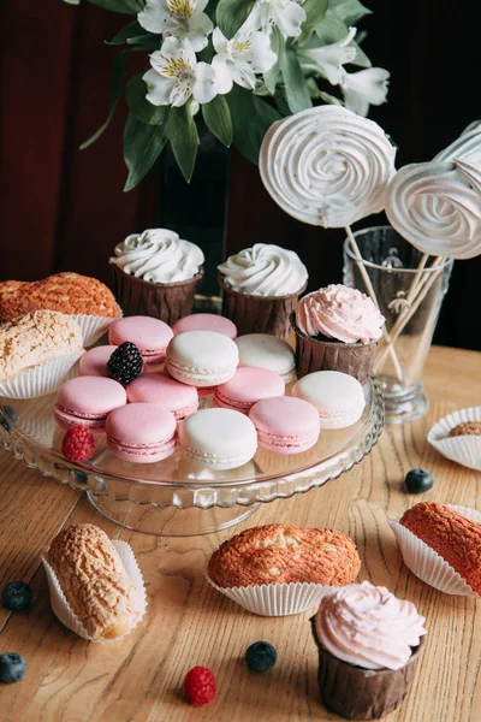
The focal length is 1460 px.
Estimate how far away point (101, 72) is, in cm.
123.9
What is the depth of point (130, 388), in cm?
91.5
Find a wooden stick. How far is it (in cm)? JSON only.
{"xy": [373, 297], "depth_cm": 103.6}
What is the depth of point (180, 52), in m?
0.93
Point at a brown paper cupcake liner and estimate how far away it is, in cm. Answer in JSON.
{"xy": [362, 685], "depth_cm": 77.6}
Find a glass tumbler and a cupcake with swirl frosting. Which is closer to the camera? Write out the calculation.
Glass tumbler: at (399, 313), depth ~ 105.0 cm
Cupcake with swirl frosting: at (366, 650), depth ~ 77.0 cm
Compare the depths: 77.0 < 105.0
Answer: cupcake with swirl frosting
